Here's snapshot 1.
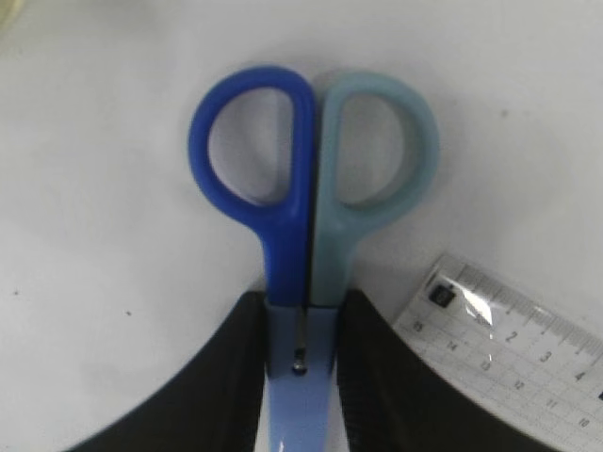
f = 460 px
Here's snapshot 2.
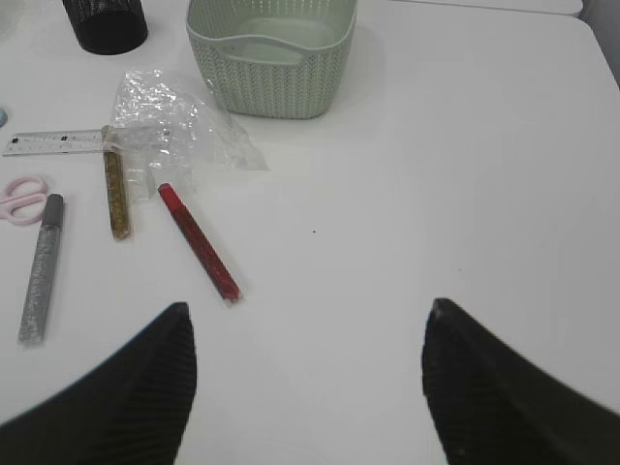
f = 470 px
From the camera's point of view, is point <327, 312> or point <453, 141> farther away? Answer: Point <453, 141>
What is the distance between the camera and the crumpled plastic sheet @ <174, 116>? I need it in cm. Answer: 48.1 cm
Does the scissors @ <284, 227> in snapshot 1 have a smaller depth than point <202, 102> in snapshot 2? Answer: Yep
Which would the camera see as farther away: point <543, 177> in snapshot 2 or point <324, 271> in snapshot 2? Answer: Point <543, 177> in snapshot 2
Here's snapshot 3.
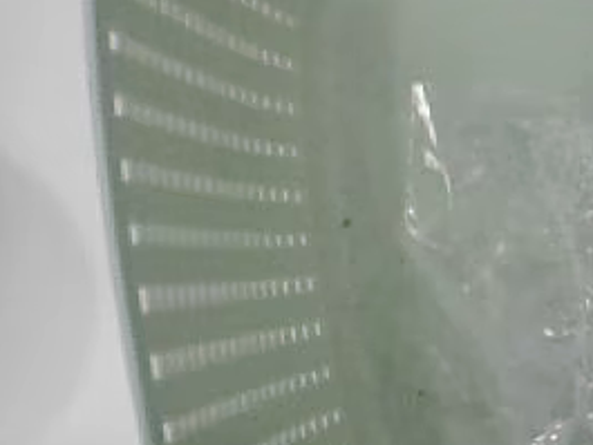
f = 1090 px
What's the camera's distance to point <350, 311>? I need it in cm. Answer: 26.3 cm
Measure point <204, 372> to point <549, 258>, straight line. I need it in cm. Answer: 8.8 cm
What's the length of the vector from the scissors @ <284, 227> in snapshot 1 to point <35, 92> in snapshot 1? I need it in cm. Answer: 6.3 cm
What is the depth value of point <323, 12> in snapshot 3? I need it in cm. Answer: 26.5 cm
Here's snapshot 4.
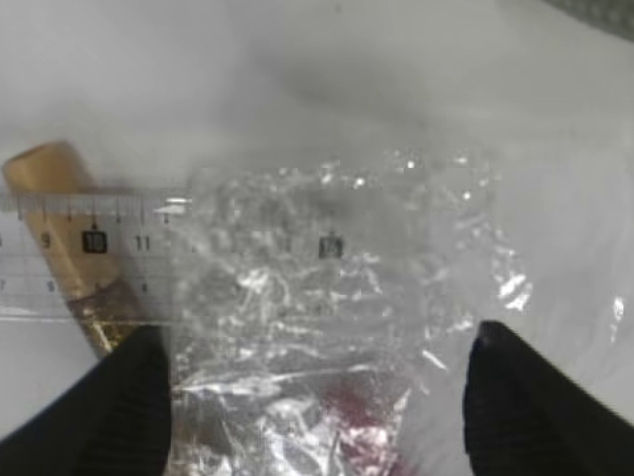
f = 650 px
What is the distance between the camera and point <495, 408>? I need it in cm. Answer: 10.4 cm
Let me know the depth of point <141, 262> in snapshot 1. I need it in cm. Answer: 11.8 cm
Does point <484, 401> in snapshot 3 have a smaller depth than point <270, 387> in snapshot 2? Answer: Yep
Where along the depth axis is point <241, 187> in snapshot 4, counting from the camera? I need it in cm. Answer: 14.3 cm
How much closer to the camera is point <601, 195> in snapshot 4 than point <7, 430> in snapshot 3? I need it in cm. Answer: 12.3 cm
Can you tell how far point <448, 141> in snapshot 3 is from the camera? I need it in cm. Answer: 25.8 cm
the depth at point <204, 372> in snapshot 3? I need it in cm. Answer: 20.9 cm
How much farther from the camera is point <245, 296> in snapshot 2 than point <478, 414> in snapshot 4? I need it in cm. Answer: 25.3 cm
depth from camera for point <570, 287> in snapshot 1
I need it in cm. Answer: 11.5 cm
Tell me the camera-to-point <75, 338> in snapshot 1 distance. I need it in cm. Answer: 12.8 cm
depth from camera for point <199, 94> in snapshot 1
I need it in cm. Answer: 10.2 cm
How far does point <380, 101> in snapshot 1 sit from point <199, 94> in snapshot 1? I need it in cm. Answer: 4.0 cm
